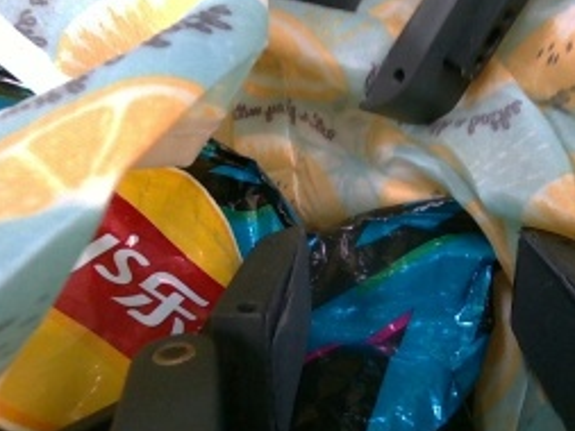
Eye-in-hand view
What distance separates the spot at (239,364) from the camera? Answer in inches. 2.8 in
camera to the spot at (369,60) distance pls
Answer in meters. 0.124 m
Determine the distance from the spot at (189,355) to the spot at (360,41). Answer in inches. 3.6 in
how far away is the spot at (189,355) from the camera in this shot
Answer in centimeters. 6.8 cm
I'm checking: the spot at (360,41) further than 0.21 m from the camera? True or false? false
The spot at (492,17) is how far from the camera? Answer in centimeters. 9.6 cm
